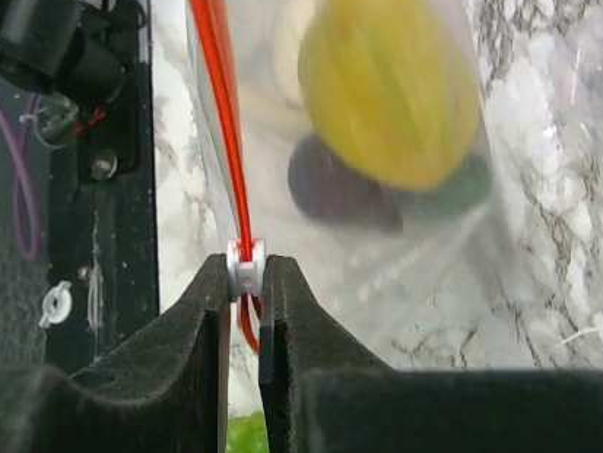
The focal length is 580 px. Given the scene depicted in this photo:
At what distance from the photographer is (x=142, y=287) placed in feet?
1.598

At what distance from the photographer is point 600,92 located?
1.196 ft

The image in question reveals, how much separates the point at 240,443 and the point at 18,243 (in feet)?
1.051

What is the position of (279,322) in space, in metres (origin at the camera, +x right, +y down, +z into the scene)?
(-0.004, 0.016, 0.097)

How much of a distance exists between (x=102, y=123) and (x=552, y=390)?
55.3 centimetres

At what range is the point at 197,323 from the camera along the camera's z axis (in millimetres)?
96

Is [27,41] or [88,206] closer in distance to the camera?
[27,41]

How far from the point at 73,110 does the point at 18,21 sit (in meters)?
0.147

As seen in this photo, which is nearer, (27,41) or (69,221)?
(27,41)

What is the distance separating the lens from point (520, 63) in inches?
15.33

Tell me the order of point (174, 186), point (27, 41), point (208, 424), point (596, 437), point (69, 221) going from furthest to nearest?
1. point (69, 221)
2. point (174, 186)
3. point (27, 41)
4. point (208, 424)
5. point (596, 437)

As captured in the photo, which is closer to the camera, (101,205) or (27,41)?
(27,41)

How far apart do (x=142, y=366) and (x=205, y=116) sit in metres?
0.438

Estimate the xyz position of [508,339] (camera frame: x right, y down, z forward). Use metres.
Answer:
(0.126, 0.069, 0.360)

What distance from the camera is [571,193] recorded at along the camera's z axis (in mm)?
361

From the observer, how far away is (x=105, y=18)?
0.542 meters

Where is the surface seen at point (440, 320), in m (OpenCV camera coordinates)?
(0.089, 0.060, 0.379)

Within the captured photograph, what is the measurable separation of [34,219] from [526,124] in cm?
45.0

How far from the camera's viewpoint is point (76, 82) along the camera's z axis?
1.619 ft

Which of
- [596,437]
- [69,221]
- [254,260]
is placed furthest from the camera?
[69,221]

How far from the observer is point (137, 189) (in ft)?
1.674

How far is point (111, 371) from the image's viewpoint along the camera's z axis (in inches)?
2.99

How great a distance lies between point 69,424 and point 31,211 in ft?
1.906
